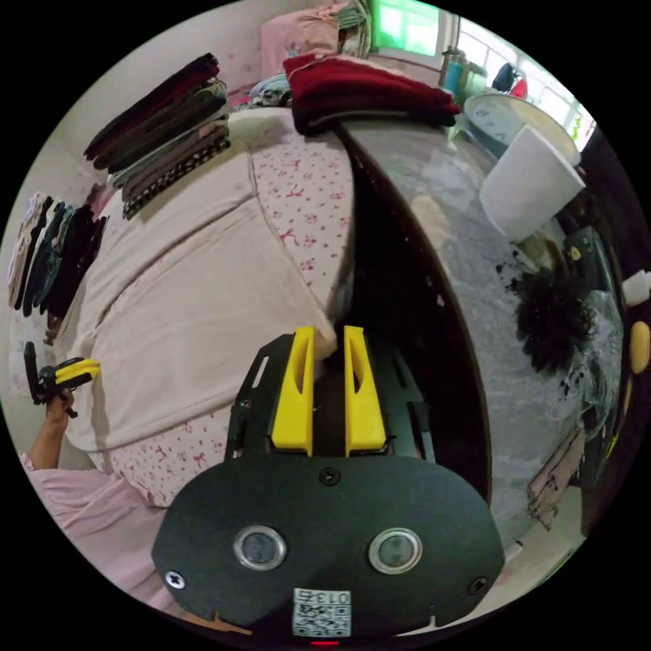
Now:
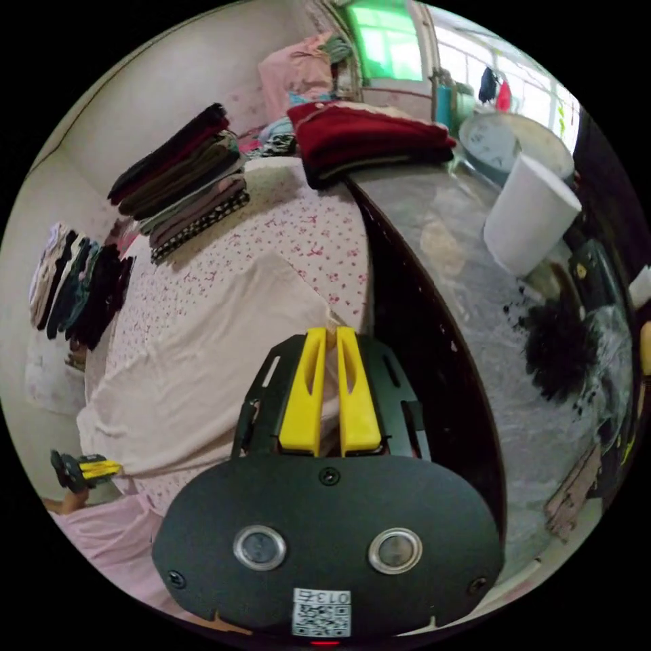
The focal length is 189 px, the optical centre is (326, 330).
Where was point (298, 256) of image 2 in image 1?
[275, 198]
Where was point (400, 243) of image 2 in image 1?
[389, 189]
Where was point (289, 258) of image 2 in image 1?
[265, 200]
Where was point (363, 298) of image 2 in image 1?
[344, 242]
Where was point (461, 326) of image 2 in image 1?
[451, 278]
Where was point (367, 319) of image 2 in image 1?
[346, 264]
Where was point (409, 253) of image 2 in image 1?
[399, 199]
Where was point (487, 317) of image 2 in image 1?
[479, 273]
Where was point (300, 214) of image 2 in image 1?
[282, 158]
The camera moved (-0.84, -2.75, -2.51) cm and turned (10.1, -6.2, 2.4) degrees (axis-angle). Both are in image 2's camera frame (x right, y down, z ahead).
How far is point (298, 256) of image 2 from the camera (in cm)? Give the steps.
Match in image 1: (275, 198)
Lens distortion: too large to triangulate
Depth ≈ 31.4 cm
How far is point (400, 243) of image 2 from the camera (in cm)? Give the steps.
Match in image 1: (389, 189)
Lens distortion: too large to triangulate
Depth ≈ 26.0 cm
